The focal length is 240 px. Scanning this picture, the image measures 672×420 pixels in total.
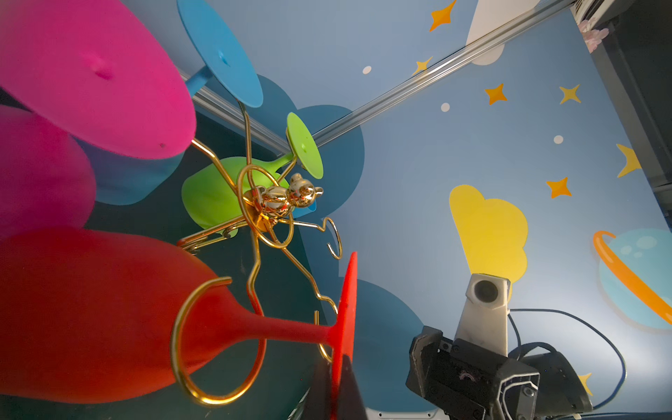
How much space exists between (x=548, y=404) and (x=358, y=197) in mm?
676

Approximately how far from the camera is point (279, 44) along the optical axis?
0.49 meters

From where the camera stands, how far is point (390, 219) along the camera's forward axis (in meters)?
0.81

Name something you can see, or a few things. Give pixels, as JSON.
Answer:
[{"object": "red wine glass", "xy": [109, 309]}]

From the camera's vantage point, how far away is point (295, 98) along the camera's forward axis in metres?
0.66

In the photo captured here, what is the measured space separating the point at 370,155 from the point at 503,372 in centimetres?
71.9

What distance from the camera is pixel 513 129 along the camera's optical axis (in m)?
0.68

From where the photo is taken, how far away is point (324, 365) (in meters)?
0.08

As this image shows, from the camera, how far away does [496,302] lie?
0.25 metres

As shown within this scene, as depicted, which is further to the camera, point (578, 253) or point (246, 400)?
point (578, 253)

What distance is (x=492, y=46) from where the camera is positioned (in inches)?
26.68

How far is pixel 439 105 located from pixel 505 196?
327 mm

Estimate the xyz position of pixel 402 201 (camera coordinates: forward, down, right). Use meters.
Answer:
(0.792, -0.100, 0.242)

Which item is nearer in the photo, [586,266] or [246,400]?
[246,400]

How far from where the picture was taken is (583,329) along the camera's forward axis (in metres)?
0.64

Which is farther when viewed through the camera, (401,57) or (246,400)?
(401,57)

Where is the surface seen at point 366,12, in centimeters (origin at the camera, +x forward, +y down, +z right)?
(48.7, -42.4, 7.4)

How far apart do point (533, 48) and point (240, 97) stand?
88.4 cm
